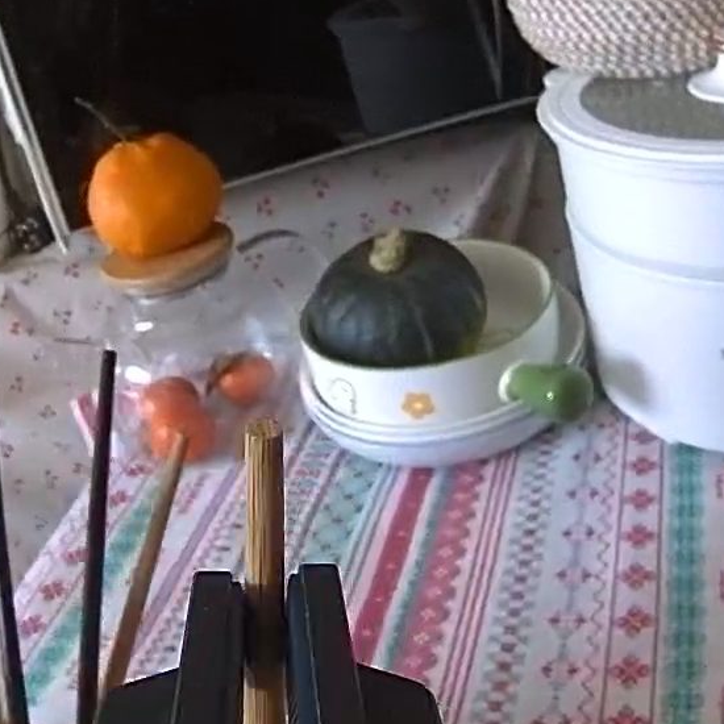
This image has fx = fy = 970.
From where the picture was taken, the squash seen at <406, 298> is about 53.6 cm away.
Side to side, the width of the squash seen at <406, 298> is about 10.2 cm.
